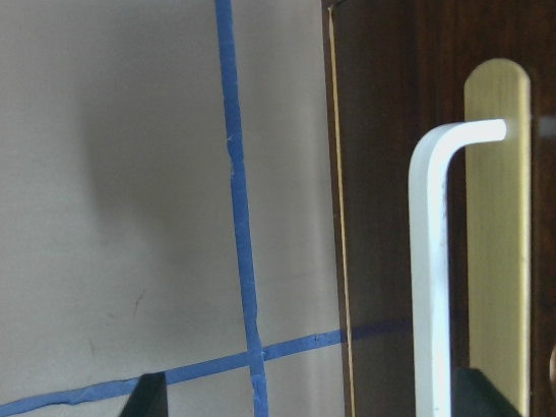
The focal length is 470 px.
**which one is more distant the brass plate seen at (x=499, y=222) or pixel (x=362, y=108)
Reply in plain English.**
That would be pixel (x=362, y=108).

**the white bar handle seen at (x=430, y=273) further than 0.3 m from cam
(yes/no)**
No.

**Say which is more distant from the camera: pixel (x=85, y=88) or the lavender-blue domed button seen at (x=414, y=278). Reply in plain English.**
This image doesn't seem to have a lavender-blue domed button in it.

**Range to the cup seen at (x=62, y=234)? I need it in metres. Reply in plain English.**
No cup in view, so I can't say.

